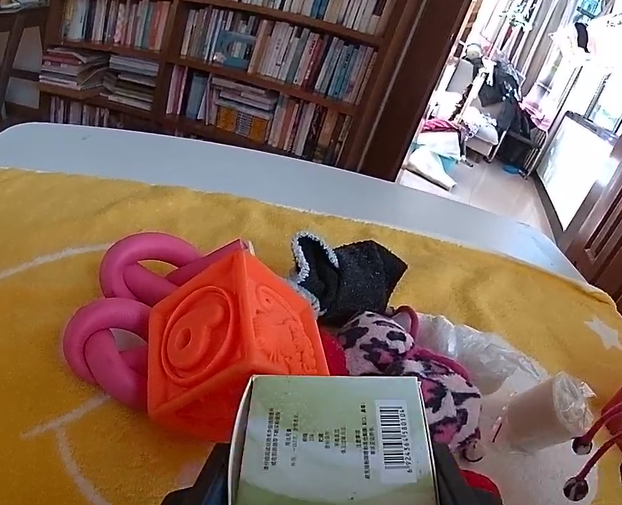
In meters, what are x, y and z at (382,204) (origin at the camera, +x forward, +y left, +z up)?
(0.479, -0.079, 0.055)

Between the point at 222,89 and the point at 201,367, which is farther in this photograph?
the point at 222,89

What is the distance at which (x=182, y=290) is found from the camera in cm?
16.7

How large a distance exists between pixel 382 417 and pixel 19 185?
0.368 meters

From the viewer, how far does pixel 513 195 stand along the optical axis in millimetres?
3535

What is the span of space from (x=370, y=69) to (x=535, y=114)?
10.651 ft

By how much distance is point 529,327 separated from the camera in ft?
1.098

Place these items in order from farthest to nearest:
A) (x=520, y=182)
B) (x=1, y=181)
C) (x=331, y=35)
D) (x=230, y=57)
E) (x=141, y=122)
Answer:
(x=520, y=182)
(x=141, y=122)
(x=230, y=57)
(x=331, y=35)
(x=1, y=181)

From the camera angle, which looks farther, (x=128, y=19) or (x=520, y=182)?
(x=520, y=182)

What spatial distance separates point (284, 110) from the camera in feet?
4.924

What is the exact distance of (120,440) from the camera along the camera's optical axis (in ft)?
0.520

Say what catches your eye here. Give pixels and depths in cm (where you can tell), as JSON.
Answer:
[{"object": "black sock", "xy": [353, 275], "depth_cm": 23.8}, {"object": "small white-and-green carton", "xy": [332, 443], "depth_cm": 9.9}, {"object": "wrapped roll", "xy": [542, 415], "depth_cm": 19.5}, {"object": "pink ring toy", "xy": [108, 331]}, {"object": "orange cube", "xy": [234, 359], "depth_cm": 13.7}]

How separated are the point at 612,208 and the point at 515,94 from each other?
3411mm

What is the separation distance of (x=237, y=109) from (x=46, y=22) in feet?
3.846

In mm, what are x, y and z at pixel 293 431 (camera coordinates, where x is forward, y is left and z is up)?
(103, 5, -45)

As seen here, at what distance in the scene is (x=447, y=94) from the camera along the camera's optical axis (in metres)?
3.793

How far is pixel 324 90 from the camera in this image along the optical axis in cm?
142.6

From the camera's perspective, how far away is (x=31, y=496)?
0.402ft
